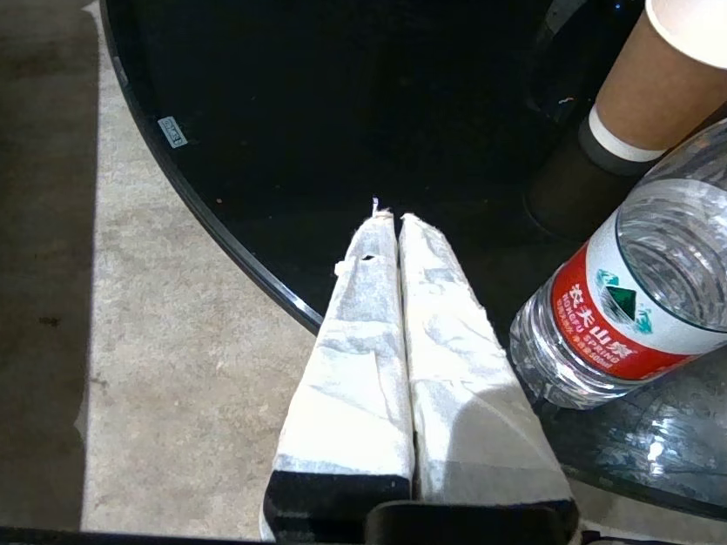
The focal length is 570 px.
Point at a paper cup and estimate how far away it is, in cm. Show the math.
Position in the image: (707, 39)
Opposite edges: (641, 15), (717, 108)
Size in pixels = √((717 − 641)² + (108 − 15)²) = 120 px
Physical size ≈ 7.1 cm
Depth = focal length × physical size ÷ size in pixels = 570 × 7.1 ÷ 120 = 33.7 cm
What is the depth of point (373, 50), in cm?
41.1
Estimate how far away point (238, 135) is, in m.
0.36
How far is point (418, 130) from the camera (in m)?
0.38
